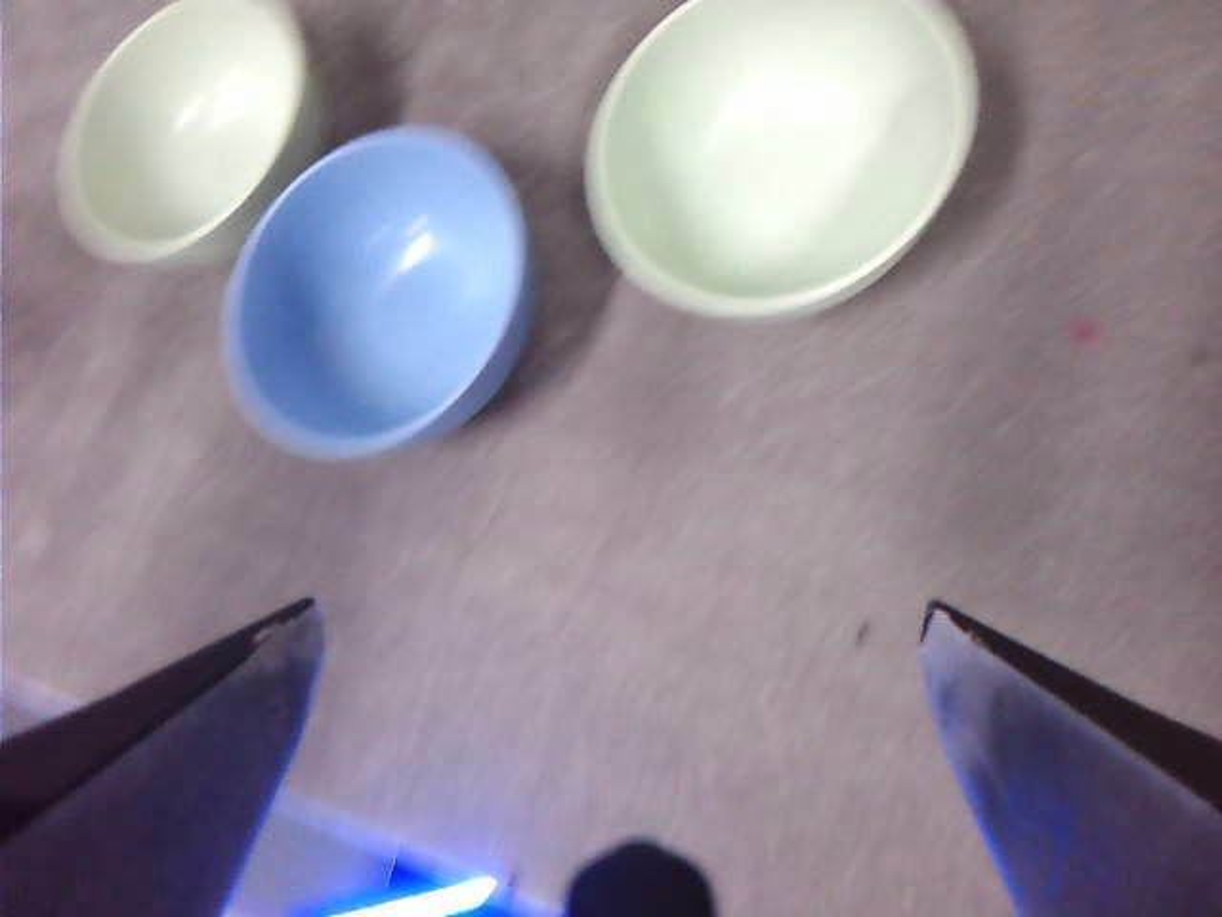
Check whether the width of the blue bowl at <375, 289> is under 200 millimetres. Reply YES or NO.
YES
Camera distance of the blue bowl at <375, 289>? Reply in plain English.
In camera coordinates, the blue bowl at <375, 289> has a depth of 41.2 centimetres.
